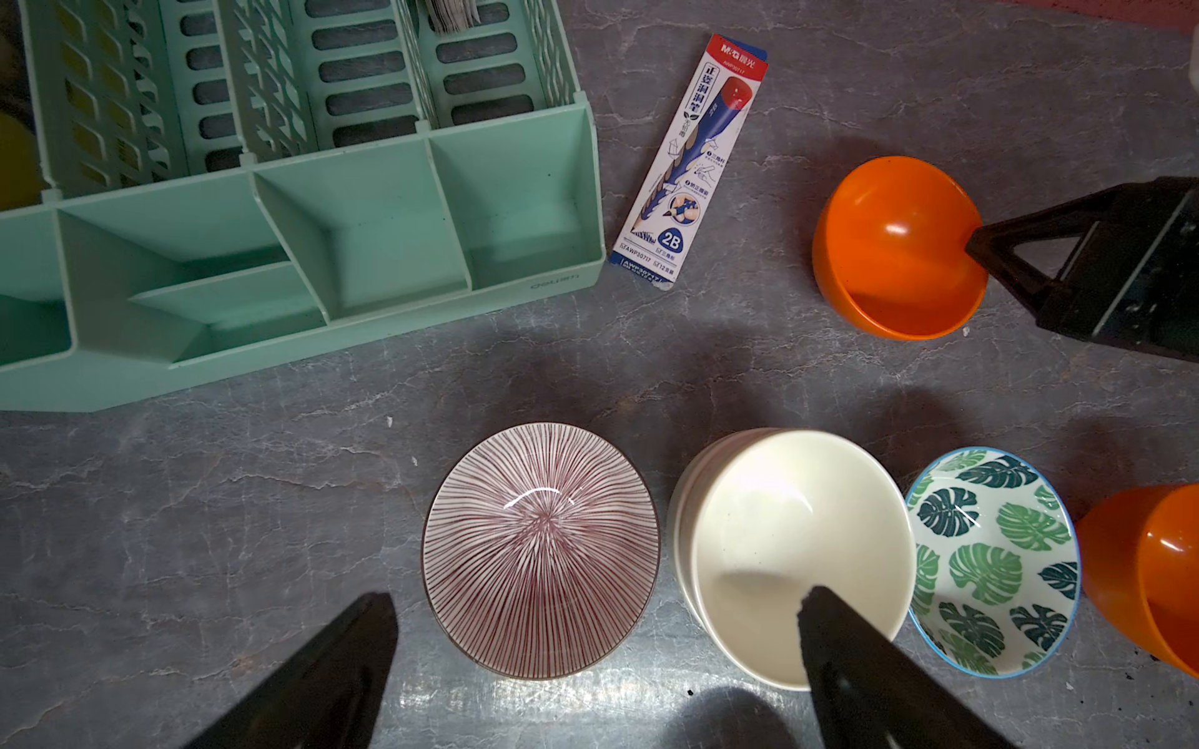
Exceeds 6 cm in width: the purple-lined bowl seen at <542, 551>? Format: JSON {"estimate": true}
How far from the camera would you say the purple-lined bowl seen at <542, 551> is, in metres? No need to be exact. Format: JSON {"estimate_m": 0.24}
